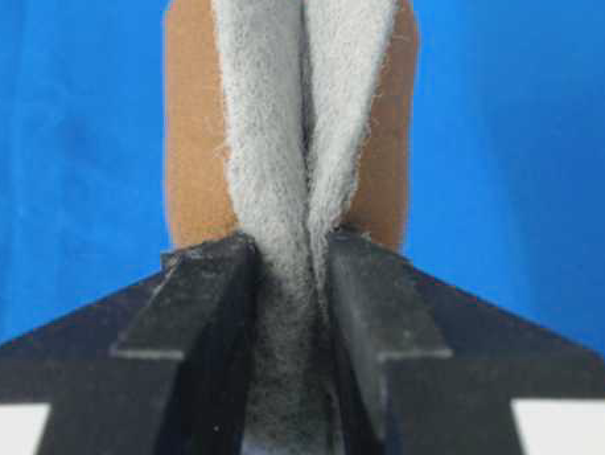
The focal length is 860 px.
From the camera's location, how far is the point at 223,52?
158mm

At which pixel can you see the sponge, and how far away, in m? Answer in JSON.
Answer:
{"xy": [283, 69], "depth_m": 0.162}

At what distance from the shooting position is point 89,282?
32.4 centimetres

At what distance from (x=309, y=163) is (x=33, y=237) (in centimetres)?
20.0

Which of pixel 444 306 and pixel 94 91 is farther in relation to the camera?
pixel 94 91

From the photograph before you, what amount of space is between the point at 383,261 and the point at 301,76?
62mm

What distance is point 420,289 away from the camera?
10.5 centimetres

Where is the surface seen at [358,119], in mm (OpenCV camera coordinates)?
(10, -20, 158)

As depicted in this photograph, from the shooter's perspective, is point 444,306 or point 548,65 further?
point 548,65

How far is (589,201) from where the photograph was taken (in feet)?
1.14

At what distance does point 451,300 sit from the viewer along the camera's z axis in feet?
0.33

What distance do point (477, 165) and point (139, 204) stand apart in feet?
0.45

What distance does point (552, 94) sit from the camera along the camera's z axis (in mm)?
369

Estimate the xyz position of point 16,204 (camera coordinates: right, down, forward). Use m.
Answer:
(-0.112, -0.009, 0.336)

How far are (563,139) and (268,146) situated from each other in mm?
237

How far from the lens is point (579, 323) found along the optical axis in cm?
32.6

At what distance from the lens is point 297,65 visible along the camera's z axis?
0.17 m

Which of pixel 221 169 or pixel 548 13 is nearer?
pixel 221 169
